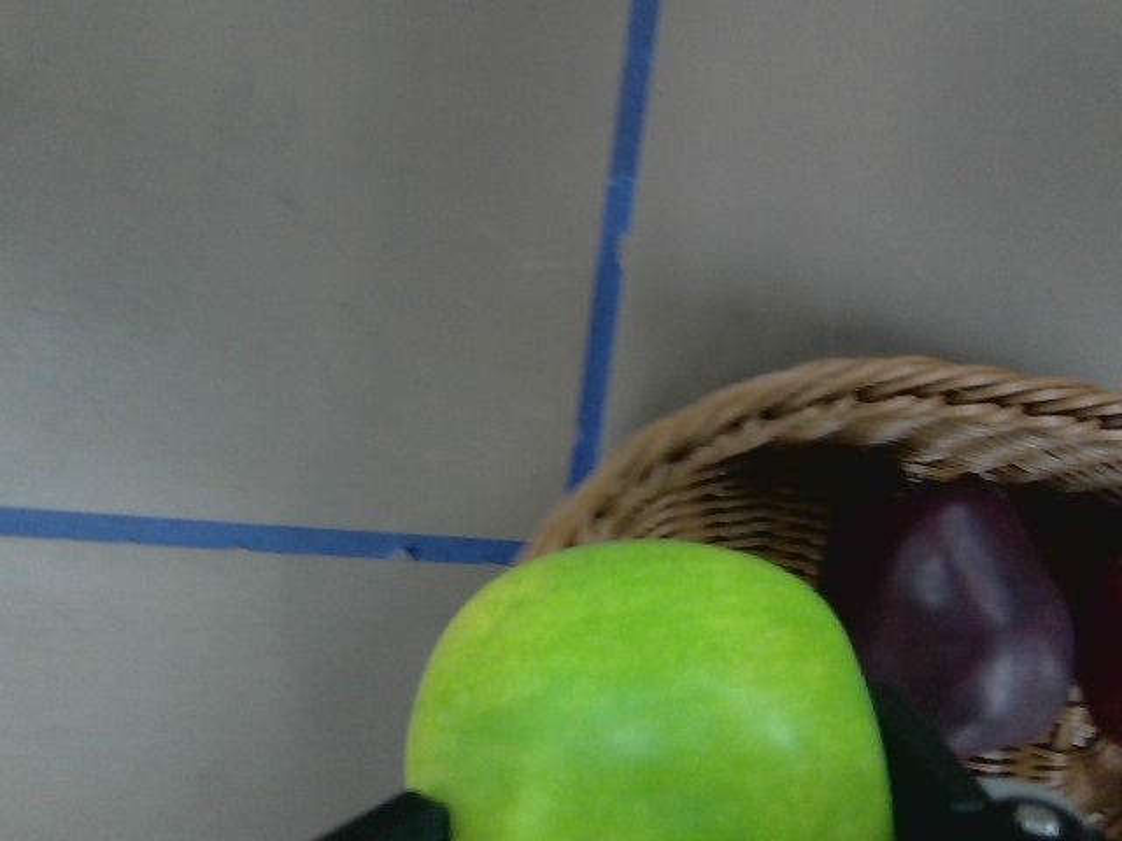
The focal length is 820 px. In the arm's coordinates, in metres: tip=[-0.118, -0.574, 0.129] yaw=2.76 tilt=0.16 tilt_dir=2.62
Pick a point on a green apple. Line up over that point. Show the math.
Green apple: at (633, 691)
Where the gripper would land: (624, 713)
Error right in the picture ~ -0.004 m
Error up in the picture ~ 0.017 m
Picture right, in the arm's axes = (cos(yaw), sin(yaw)) = (cos(2.76), sin(2.76)) = (-0.928, 0.372)
Picture up, in the arm's axes = (-sin(yaw), cos(yaw)) = (-0.372, -0.928)
Move = error right * picture right + error up * picture up = -0.004 * (-0.928, 0.372) + 0.017 * (-0.372, -0.928) = (-0.003, -0.017) m
New position = tip + move = (-0.118, -0.574) + (-0.003, -0.017) = (-0.121, -0.591) m
Length of the move = sqrt((-0.003)**2 + (-0.017)**2) = 0.017 m
Lined up before moving (within 0.02 m)? 0.017 < 0.02, so yes
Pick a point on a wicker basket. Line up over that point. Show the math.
Wicker basket: at (1022, 437)
Where the gripper would land: (624, 713)
Error right in the picture ~ 0.150 m
Error up in the picture ~ 0.035 m
Picture right, in the arm's axes = (cos(yaw), sin(yaw)) = (cos(2.76), sin(2.76)) = (-0.928, 0.372)
Picture up, in the arm's axes = (-sin(yaw), cos(yaw)) = (-0.372, -0.928)
Move = error right * picture right + error up * picture up = 0.150 * (-0.928, 0.372) + 0.035 * (-0.372, -0.928) = (-0.152, 0.023) m
New position = tip + move = (-0.118, -0.574) + (-0.152, 0.023) = (-0.270, -0.551) m
Length of the move = sqrt((-0.152)**2 + 0.023**2) = 0.154 m
Lined up before moving (within 0.02 m)? 0.154 >= 0.02, so no
